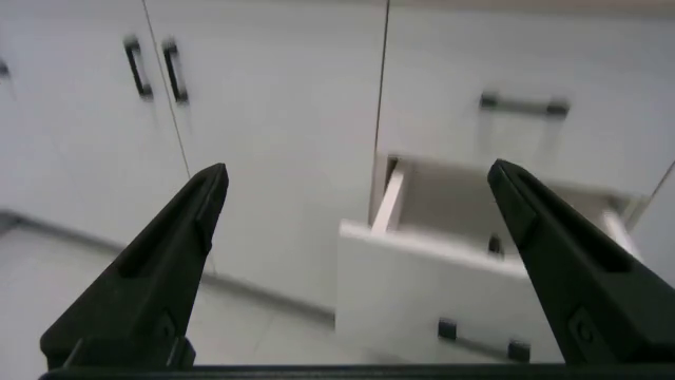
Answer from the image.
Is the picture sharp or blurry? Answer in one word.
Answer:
Blurry
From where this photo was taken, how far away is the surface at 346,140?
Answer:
55.2 cm
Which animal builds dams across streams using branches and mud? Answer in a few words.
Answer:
The beaver
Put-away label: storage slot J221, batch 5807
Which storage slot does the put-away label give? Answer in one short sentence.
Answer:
The label gives storage slot J221.
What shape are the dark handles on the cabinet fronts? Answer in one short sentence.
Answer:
They are straight, narrow bars.
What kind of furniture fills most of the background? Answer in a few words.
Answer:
White cabinets with doors and drawers
